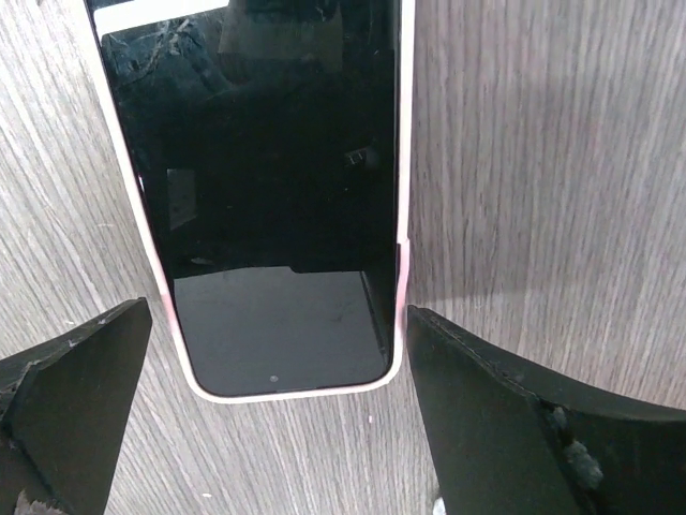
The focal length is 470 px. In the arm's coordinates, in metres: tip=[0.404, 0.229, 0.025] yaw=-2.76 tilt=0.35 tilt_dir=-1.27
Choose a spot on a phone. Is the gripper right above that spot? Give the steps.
Phone: pixel (254, 88)
Spot straight below the gripper: (274, 310)
Offset right in the picture ≈ -0.005 m
Offset up in the picture ≈ 0.069 m
Picture right, in the arm's axes = (cos(yaw), sin(yaw)) = (cos(-2.76), sin(-2.76)) = (-0.928, -0.372)
Picture up, in the arm's axes = (-sin(yaw), cos(yaw)) = (0.372, -0.928)
Move = offset right × picture right + offset up × picture up = -0.005 × (-0.928, -0.372) + 0.069 × (0.372, -0.928) = (0.030, -0.062) m
New position = tip + move = (0.404, 0.229) + (0.030, -0.062) = (0.434, 0.167) m
Length of the move = √(0.030² + (-0.062)²) = 0.069 m
Lined up (within 0.02 m)? 0.069 ≥ 0.02, so no
